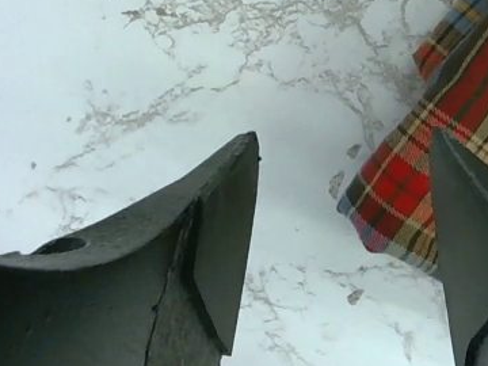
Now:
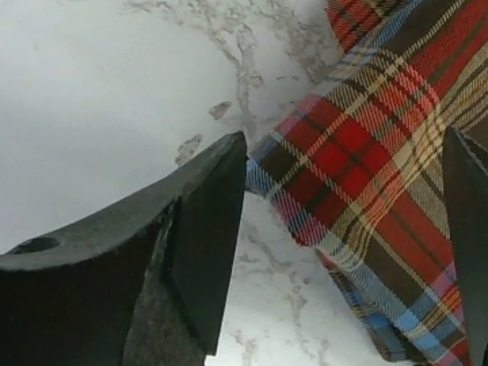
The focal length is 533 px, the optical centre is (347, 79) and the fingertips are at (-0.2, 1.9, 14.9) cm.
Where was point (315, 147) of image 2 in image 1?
[375, 178]
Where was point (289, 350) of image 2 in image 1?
[440, 342]
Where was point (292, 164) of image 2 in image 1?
[362, 192]
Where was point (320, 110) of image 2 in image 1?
[380, 150]
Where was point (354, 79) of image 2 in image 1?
[402, 124]
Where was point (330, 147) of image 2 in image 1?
[384, 178]
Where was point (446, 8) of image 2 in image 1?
[465, 57]
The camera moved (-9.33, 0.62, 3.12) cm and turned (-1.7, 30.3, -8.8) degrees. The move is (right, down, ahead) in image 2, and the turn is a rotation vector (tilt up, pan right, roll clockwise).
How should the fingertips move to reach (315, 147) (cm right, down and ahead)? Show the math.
In image 1: (375, 178)
Lens distortion: small
Corrected for the turn = (375, 178) rotated by (1.7, -30.3, 8.8) degrees = (56, 153)
Shift in x = 56 - 315 = -259 px
Pixels from centre = 56 - 347 = -291 px
Depth = (focal length * move right - pixels from centre * move ahead) / shift = (533 * (-9.33) - (-291) * 3.12) / (-259) = (-4972.89 - (-907.92)) / (-259) = -4064.97 / (-259) = 15.7 cm
Right of the camera = (x - centre x) * depth / focal length = (315 - 347) * 15.7 / 533 = -0.9 cm
Down from the camera = (y - centre y) * depth / focal length = (147 - 79) * 15.7 / 533 = 2.0 cm
Offset = (right, down, depth) - fingertips = (-0.9, 2.0, 15.7) - (-0.2, 1.9, 14.9) = (-0.7, 0.1, 0.8) cm
Would closing now pinch that exact spot? yes
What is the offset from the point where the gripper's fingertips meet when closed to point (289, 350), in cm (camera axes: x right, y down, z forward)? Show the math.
In image 1: (440, 342)
Lens distortion: small
Corrected for the turn = (440, 342) rotated by (1.7, -30.3, 8.8) degrees = (106, 329)
Shift in x = 106 - 289 = -183 px
Pixels from centre = 106 - 347 = -241 px
Depth = (focal length * move right - pixels from centre * move ahead) / shift = (533 * (-9.33) - (-241) * 3.12) / (-183) = (-4972.89 - (-751.92)) / (-183) = -4220.97 / (-183) = 23.1 cm
Right of the camera ≈ -2.6 cm
Down from the camera ≈ 11.9 cm
Offset = (right, down, depth) - fingertips = (-2.6, 11.9, 23.1) - (-0.2, 1.9, 14.9) = (-2.4, 10.0, 8.2) cm
Would closing now pinch that exact spot? no
